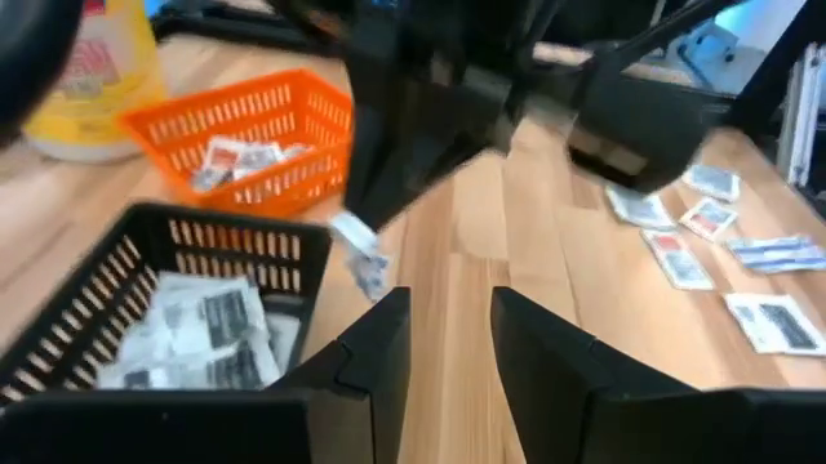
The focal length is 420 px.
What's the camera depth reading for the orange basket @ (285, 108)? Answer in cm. 37.3
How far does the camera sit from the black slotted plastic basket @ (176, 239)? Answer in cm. 24.1
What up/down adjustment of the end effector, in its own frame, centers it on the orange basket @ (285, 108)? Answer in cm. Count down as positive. -3.5
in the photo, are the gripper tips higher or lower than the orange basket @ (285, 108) lower
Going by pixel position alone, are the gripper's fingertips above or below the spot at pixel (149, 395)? above
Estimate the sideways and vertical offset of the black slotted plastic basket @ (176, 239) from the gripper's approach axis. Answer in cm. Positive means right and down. [-14.9, 2.9]
